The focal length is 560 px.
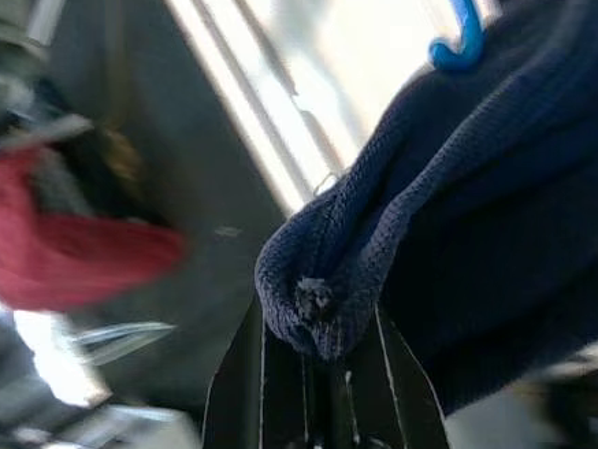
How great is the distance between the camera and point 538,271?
4.70 inches

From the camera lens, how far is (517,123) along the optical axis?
0.362 ft

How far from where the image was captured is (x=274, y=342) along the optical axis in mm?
77

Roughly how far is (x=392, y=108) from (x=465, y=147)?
15 mm

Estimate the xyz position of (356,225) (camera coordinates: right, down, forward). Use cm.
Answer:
(0.9, 0.0, 8.8)

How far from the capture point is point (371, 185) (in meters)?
0.09

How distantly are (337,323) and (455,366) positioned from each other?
0.04 metres

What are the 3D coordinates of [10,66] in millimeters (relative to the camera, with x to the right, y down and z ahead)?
(-465, -254, 855)

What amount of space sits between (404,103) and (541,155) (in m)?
0.04

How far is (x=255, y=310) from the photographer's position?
0.08 metres

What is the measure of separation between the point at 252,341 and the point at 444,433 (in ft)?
0.09

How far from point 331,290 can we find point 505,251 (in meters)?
0.05

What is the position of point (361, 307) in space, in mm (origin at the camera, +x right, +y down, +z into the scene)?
(9, 12, 79)

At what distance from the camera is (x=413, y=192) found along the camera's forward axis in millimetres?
92

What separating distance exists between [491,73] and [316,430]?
0.266ft

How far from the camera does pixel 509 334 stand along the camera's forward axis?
114 mm

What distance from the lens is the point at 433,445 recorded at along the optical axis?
68 millimetres

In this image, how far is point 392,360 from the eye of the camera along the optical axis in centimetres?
7.7
